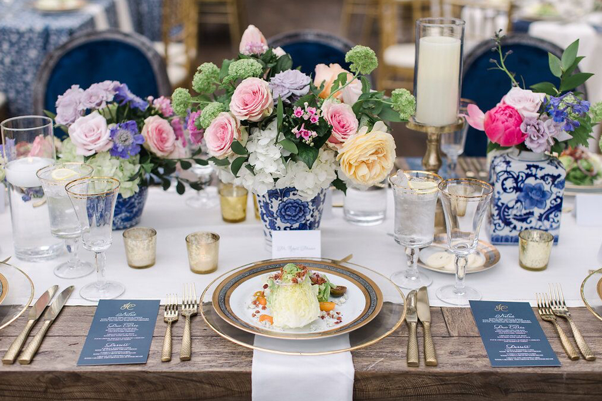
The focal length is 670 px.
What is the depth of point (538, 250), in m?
1.311
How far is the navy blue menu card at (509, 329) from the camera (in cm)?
108.5
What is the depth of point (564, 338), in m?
1.132
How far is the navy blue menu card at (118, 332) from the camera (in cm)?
108.9
